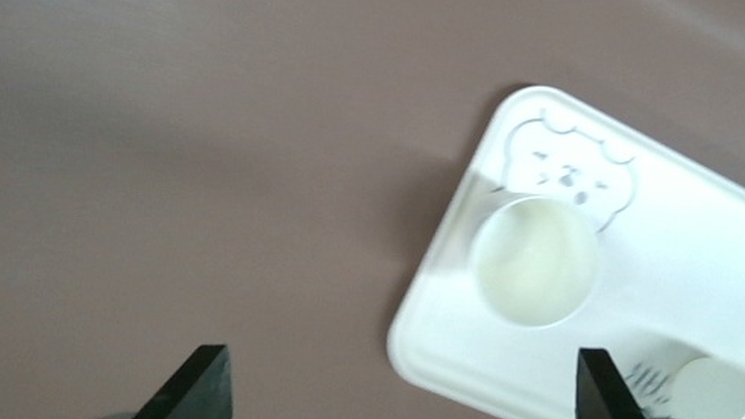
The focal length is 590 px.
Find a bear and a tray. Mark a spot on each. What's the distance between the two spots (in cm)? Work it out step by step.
Bear: pixel (569, 172), depth ≈ 40.8 cm
Tray: pixel (716, 234), depth ≈ 43.3 cm
Difference in the image plane ≈ 12.4 cm
Depth difference = 43.3 − 40.8 = 2.5 cm
Total distance = √(difference in the image plane² + depth difference²) = √(12.4² + 2.5²) = 12.6 cm
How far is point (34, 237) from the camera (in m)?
0.361
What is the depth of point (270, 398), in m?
0.393
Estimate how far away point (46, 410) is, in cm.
37.1
